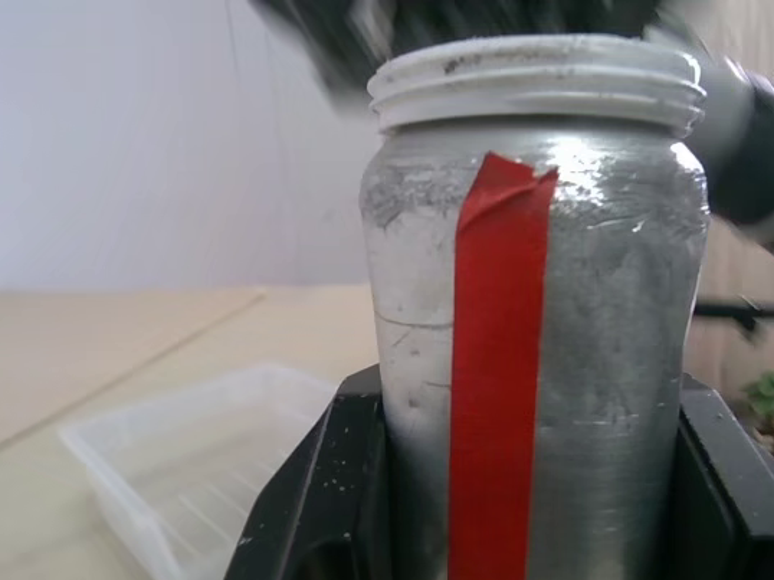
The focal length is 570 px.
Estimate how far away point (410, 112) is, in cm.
6.2
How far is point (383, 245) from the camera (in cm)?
6.6
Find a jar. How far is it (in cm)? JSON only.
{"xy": [535, 361], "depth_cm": 5.9}
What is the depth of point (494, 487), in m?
0.063
